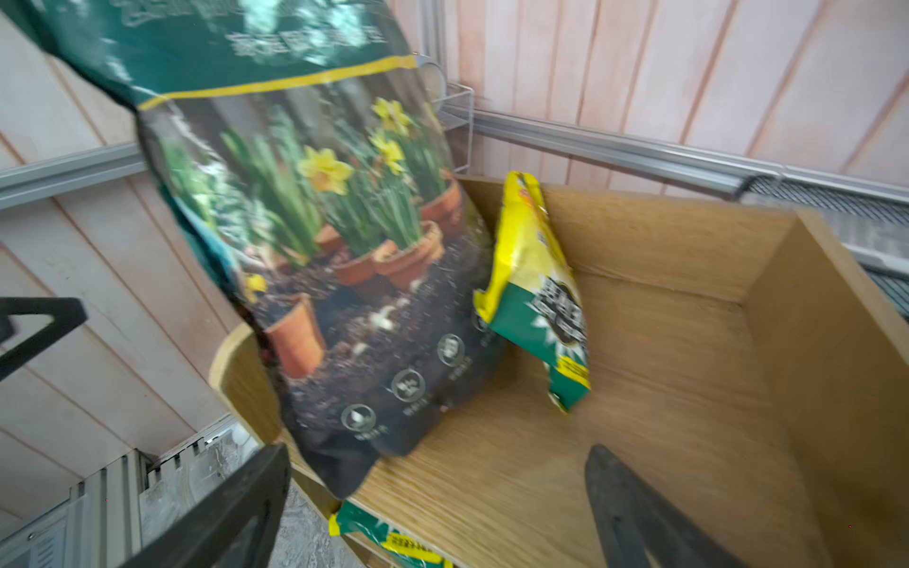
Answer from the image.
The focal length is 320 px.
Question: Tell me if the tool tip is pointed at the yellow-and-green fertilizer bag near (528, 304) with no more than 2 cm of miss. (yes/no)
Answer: no

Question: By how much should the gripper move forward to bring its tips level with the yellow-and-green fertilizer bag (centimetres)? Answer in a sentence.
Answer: Depth-wise, along the approach, the yellow-and-green fertilizer bag lies in front of the fingers by 9.6 cm.

